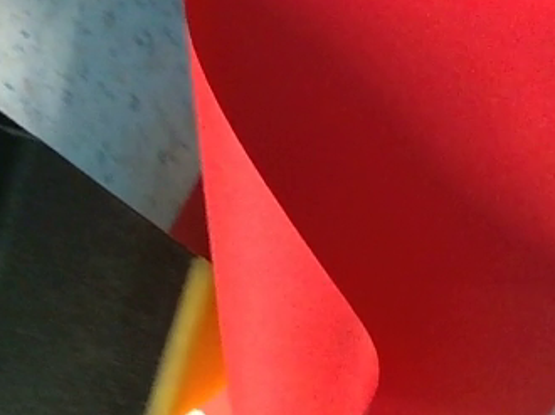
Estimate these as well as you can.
Question: Any idea how far the surface at (x=285, y=242) is from the surface at (x=528, y=284)? Use inches. No need to be exact. Return JSON.
Answer: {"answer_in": 2}

Question: Any idea how far the surface at (x=490, y=115) is from the surface at (x=64, y=400)? Use inches. No need to be exact. Return JSON.
Answer: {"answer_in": 4}

Question: Any idea how far the surface at (x=458, y=145) is from the surface at (x=162, y=99)? Use inches. No need to be exact. Return JSON.
Answer: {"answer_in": 3}

